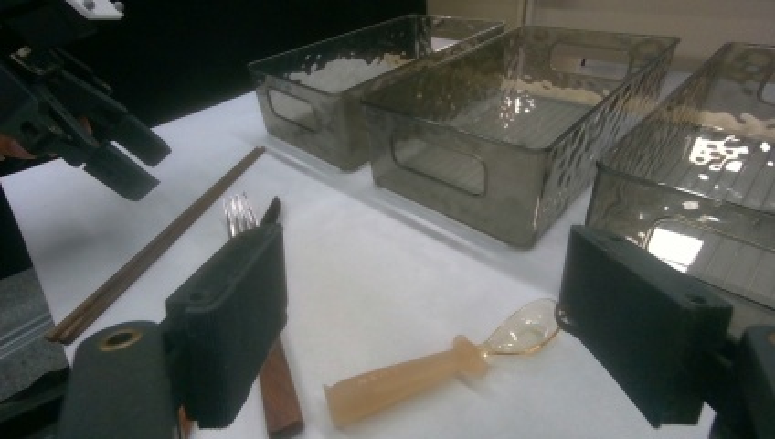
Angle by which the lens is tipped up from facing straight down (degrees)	52
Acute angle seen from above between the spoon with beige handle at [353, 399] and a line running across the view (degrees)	26
